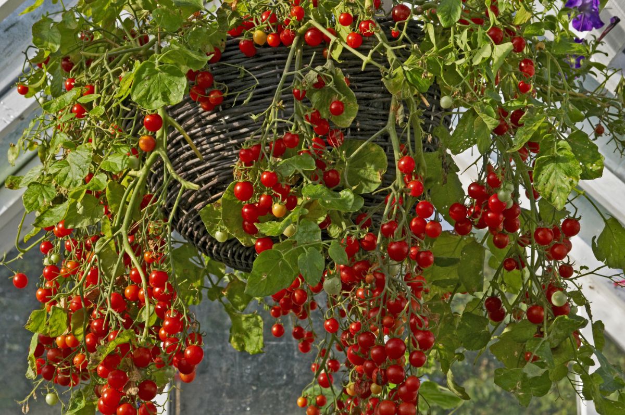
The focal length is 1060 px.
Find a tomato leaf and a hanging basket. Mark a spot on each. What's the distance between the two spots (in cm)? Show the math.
Tomato leaf: at (557, 175), depth ≈ 109.3 cm
Hanging basket: at (238, 129), depth ≈ 124.7 cm
Offset across the image ≈ 34.4 cm
Depth offset = 124.7 − 109.3 = 15.4 cm
Straight-line distance = √(offset across the image² + depth offset²) = √(34.4² + 15.4²) = 37.7 cm
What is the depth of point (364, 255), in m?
1.192
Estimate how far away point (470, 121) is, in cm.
116.9
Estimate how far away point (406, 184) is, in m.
1.166
